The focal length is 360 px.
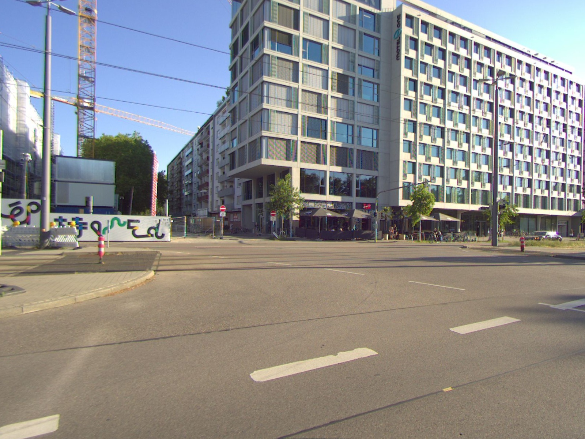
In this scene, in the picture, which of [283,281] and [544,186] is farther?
[544,186]

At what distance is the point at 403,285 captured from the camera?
7874mm

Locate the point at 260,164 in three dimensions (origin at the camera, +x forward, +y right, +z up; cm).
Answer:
(4492, -393, 650)

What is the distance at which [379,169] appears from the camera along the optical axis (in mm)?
49871

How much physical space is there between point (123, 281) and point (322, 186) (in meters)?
39.9

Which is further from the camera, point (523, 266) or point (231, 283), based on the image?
point (523, 266)

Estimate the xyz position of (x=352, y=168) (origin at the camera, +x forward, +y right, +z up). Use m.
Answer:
(47.91, 8.04, 6.54)

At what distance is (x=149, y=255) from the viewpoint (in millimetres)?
13815

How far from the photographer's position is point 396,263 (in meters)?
12.2

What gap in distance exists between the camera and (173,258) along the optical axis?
503 inches

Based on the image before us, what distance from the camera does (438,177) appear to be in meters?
52.5

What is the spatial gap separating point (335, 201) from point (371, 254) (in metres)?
32.0

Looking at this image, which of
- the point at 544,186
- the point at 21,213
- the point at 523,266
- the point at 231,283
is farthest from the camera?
the point at 544,186

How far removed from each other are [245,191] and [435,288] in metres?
55.0

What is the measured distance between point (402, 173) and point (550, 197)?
38.6m

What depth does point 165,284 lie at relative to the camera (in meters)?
7.70

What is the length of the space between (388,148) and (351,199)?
31.2 feet

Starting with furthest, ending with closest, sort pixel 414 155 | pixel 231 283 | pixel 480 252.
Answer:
pixel 414 155 > pixel 480 252 > pixel 231 283

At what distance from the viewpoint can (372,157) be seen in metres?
49.4

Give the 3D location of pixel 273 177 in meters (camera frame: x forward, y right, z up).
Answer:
(48.32, -2.50, 5.41)

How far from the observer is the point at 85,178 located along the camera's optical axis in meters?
45.7

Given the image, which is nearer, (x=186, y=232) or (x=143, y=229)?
(x=143, y=229)

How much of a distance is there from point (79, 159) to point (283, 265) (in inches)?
1716
